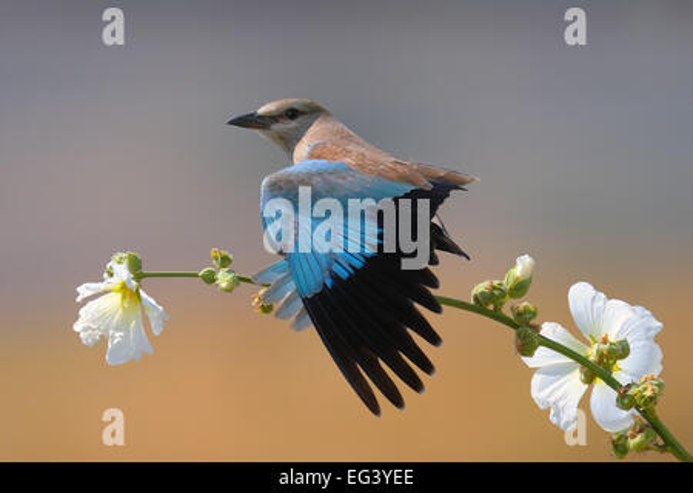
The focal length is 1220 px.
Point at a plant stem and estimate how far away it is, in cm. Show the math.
Pixel: (515, 327)
Edge pixels: (136, 276), (690, 456)
Size in pixels = √((690 − 136)² + (456 − 276)²) = 583 px
Physical size ≈ 36.8 cm
Depth = focal length × physical size ÷ size in pixels = 1220 × 36.8 ÷ 583 = 77.0 cm
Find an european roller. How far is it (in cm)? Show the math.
Pixel: (364, 271)
Edge pixels: (311, 102), (401, 407)
Size in pixels = √((401 − 311)² + (407 − 102)²) = 318 px
Physical size ≈ 25.5 cm
Depth = focal length × physical size ÷ size in pixels = 1220 × 25.5 ÷ 318 = 97.8 cm
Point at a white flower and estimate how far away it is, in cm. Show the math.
Pixel: (596, 330)
Edge pixels: (552, 421), (630, 305)
Size in pixels = √((630 − 552)² + (421 − 305)²) = 140 px
Physical size ≈ 9.7 cm
Depth = focal length × physical size ÷ size in pixels = 1220 × 9.7 ÷ 140 = 84.5 cm
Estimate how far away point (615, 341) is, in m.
0.831
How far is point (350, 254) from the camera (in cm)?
100.6
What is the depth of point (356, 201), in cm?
106.6
